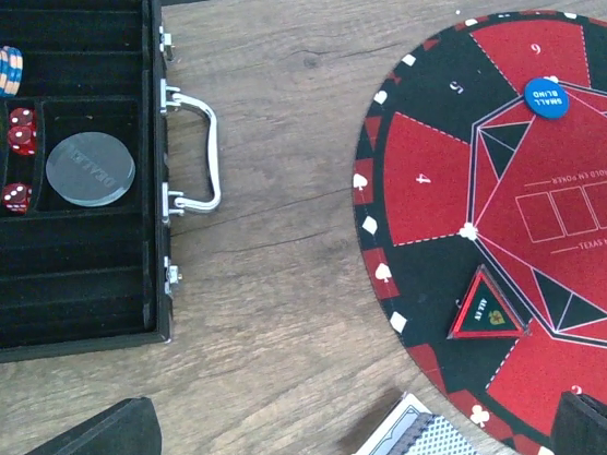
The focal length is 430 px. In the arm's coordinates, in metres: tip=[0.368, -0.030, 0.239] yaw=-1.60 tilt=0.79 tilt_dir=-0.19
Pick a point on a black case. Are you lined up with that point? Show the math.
Black case: at (88, 275)
Going straight down, the gripper lands at: (308, 418)
Offset right in the picture ≈ -0.155 m
Offset up in the picture ≈ 0.095 m
Picture right, in the arm's axes = (cos(yaw), sin(yaw)) = (cos(-1.60), sin(-1.60)) = (-0.029, -1.000)
Picture up, in the arm's axes = (-sin(yaw), cos(yaw)) = (1.000, -0.029)
Move = offset right * picture right + offset up * picture up = -0.155 * (-0.029, -1.000) + 0.095 * (1.000, -0.029) = (0.099, 0.152) m
Target = tip + move = (0.368, -0.030) + (0.099, 0.152) = (0.467, 0.122) m
Distance to move = sqrt(0.099^2 + 0.152^2) = 0.181 m
Lined up (within 0.02 m)? 0.181 >= 0.02, so no
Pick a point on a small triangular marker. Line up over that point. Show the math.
Small triangular marker: at (486, 315)
Going straight down, the gripper lands at: (308, 418)
Offset right in the picture ≈ 0.143 m
Offset up in the picture ≈ 0.077 m
Picture right, in the arm's axes = (cos(yaw), sin(yaw)) = (cos(-1.60), sin(-1.60)) = (-0.029, -1.000)
Picture up, in the arm's axes = (-sin(yaw), cos(yaw)) = (1.000, -0.029)
Move = offset right * picture right + offset up * picture up = 0.143 * (-0.029, -1.000) + 0.077 * (1.000, -0.029) = (0.073, -0.145) m
Target = tip + move = (0.368, -0.030) + (0.073, -0.145) = (0.441, -0.175) m
Distance to move = sqrt(0.073^2 + (-0.145)^2) = 0.162 m
Lined up already (within 0.02 m)? 0.162 >= 0.02, so no
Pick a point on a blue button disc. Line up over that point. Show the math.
Blue button disc: at (547, 98)
Going straight down, the gripper lands at: (308, 418)
Offset right in the picture ≈ 0.236 m
Offset up in the picture ≈ 0.305 m
Picture right, in the arm's axes = (cos(yaw), sin(yaw)) = (cos(-1.60), sin(-1.60)) = (-0.029, -1.000)
Picture up, in the arm's axes = (-sin(yaw), cos(yaw)) = (1.000, -0.029)
Move = offset right * picture right + offset up * picture up = 0.236 * (-0.029, -1.000) + 0.305 * (1.000, -0.029) = (0.298, -0.245) m
Target = tip + move = (0.368, -0.030) + (0.298, -0.245) = (0.666, -0.275) m
Distance to move = sqrt(0.298^2 + (-0.245)^2) = 0.386 m
Lined up already (within 0.02 m)? 0.386 >= 0.02, so no
